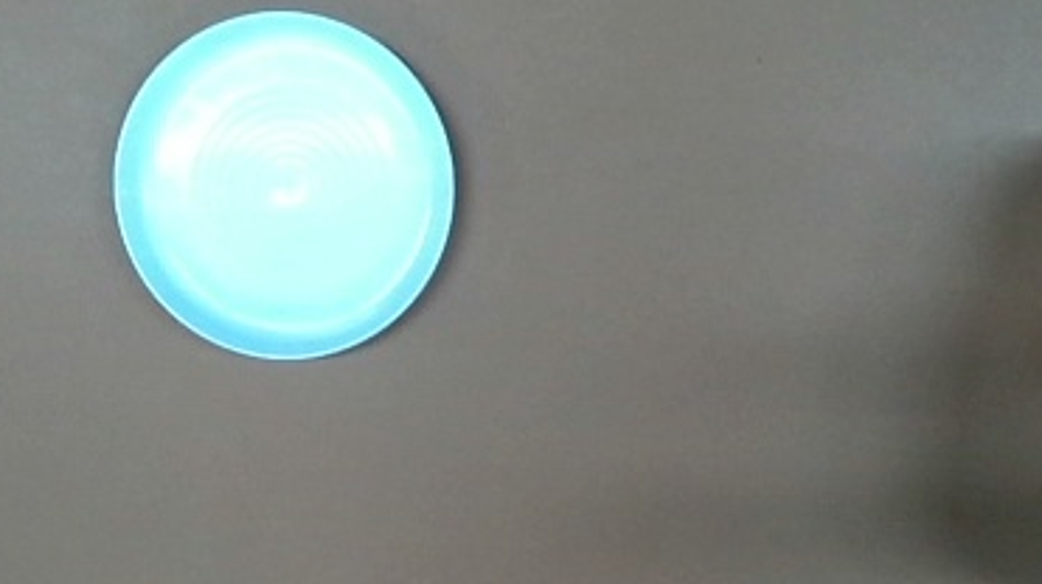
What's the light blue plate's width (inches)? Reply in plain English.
Width-wise, the light blue plate comes in at 7.3 inches.
